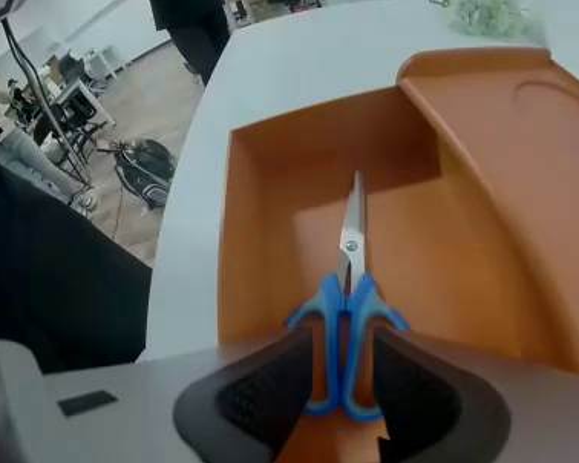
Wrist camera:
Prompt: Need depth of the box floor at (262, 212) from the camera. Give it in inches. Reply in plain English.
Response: Looking through the camera, the box floor at (262, 212) is about 6.8 inches away.

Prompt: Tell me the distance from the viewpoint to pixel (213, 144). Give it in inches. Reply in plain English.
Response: Pixel (213, 144) sits 9.6 inches from the camera.

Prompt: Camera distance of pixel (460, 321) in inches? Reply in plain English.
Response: From the look of it, pixel (460, 321) is 4.1 inches from the camera.

